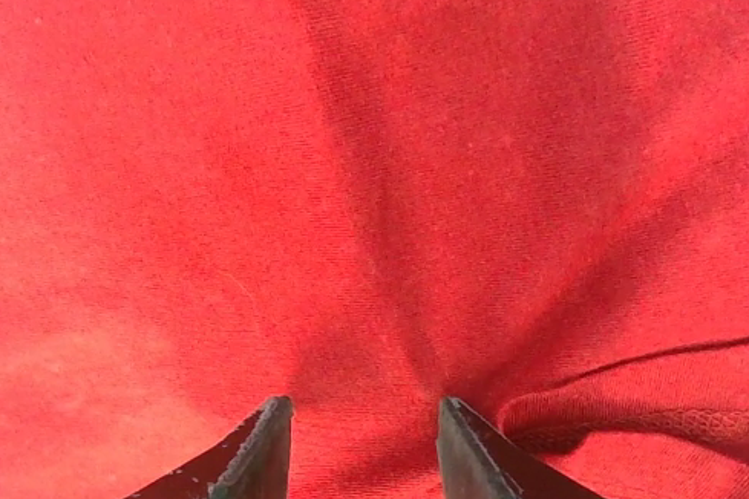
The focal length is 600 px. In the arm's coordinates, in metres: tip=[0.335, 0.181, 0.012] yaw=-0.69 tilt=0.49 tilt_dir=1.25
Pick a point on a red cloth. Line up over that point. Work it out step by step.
Red cloth: pixel (371, 190)
Where the gripper would land: (362, 411)
Gap right in the picture: about 0.002 m
Gap up in the picture: about 0.055 m
Picture right, in the arm's axes = (cos(yaw), sin(yaw)) = (cos(-0.69), sin(-0.69)) = (0.771, -0.637)
Picture up, in the arm's axes = (-sin(yaw), cos(yaw)) = (0.637, 0.771)
Move = gap right * picture right + gap up * picture up = 0.002 * (0.771, -0.637) + 0.055 * (0.637, 0.771) = (0.037, 0.041) m
Goal = tip + move = (0.335, 0.181) + (0.037, 0.041) = (0.372, 0.222) m
Length of the move = sqrt(0.037^2 + 0.041^2) = 0.055 m
Lined up to begin with (within 0.02 m)? 0.055 >= 0.02, so no
